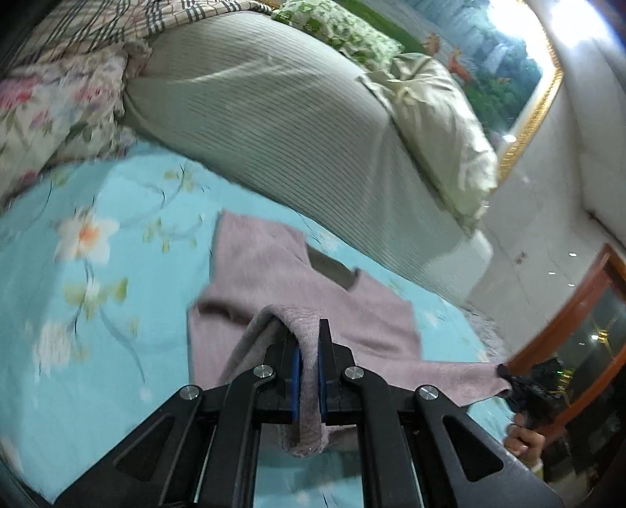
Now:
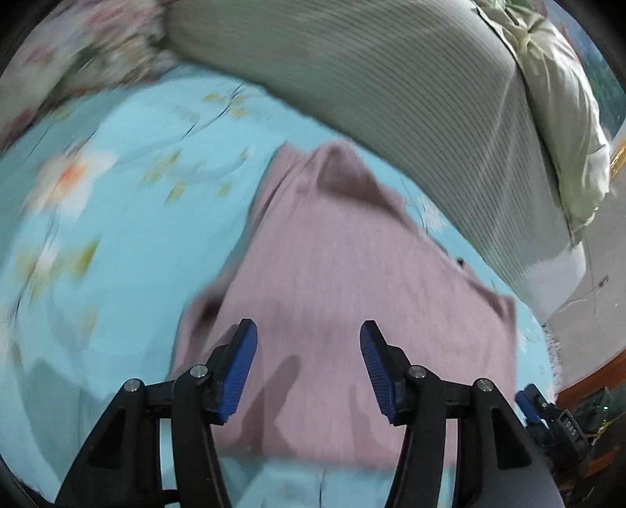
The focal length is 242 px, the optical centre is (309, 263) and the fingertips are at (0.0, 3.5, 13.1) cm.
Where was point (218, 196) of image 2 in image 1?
[191, 247]
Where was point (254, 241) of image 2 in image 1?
[218, 273]
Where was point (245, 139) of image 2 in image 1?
[198, 207]
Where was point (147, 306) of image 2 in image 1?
[167, 315]
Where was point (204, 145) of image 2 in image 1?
[174, 213]
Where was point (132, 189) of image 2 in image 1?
[137, 245]
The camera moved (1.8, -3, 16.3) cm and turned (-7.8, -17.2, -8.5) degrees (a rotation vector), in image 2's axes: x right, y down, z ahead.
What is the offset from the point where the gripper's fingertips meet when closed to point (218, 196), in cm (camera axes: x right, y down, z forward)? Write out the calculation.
In image 1: (191, 247)
Lens distortion: too large to triangulate
Estimated depth ≈ 20.5 cm
Right of the camera ≈ -8.3 cm
Down from the camera ≈ -6.1 cm
Offset = (right, down, depth) − fingertips = (-8.3, -6.1, 20.5) − (0.0, 3.5, 13.1) = (-8.3, -9.6, 7.4) cm
Would closing now pinch that exact spot? no
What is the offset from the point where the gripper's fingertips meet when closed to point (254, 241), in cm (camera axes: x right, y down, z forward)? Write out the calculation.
In image 1: (218, 273)
Lens distortion: too large to triangulate
Estimated depth ≈ 18.9 cm
Right of the camera = (x − centre x) × depth / focal length = (254 − 309) × 18.9 / 242 = -4.3 cm
Down from the camera = (y − centre y) × depth / focal length = (241 − 263) × 18.9 / 242 = -1.7 cm
Offset = (right, down, depth) − fingertips = (-4.3, -1.7, 18.9) − (0.0, 3.5, 13.1) = (-4.3, -5.2, 5.8) cm
Would closing now pinch that exact spot? no
